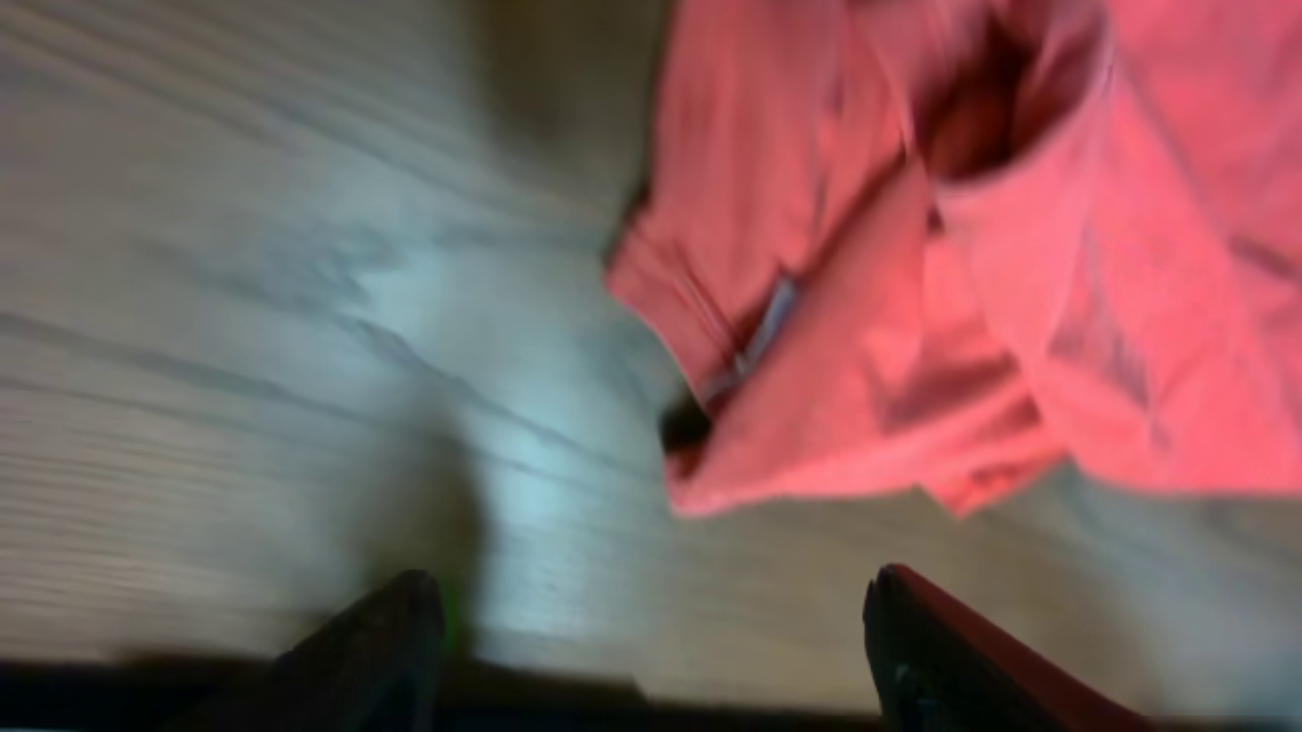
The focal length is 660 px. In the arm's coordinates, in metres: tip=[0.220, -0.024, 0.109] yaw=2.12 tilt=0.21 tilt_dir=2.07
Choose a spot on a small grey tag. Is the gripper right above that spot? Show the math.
Small grey tag: pixel (767, 328)
Where the gripper would land: (571, 300)
Gap right in the image ≈ 0.061 m
Gap up in the image ≈ -0.011 m
Image right, in the arm's axes = (cos(yaw), sin(yaw)) = (cos(2.12), sin(2.12)) = (-0.522, 0.853)
Image up, in the arm's axes = (-sin(yaw), cos(yaw)) = (-0.853, -0.522)
Move = gap right × image right + gap up × image up = 0.061 × (-0.522, 0.853) + (-0.011) × (-0.853, -0.522) = (-0.022, 0.058) m
New position = tip + move = (0.220, -0.024) + (-0.022, 0.058) = (0.198, 0.034) m
Length of the move = √((-0.022)² + 0.058²) = 0.062 m
Lined up (within 0.02 m)? 0.062 ≥ 0.02, so no
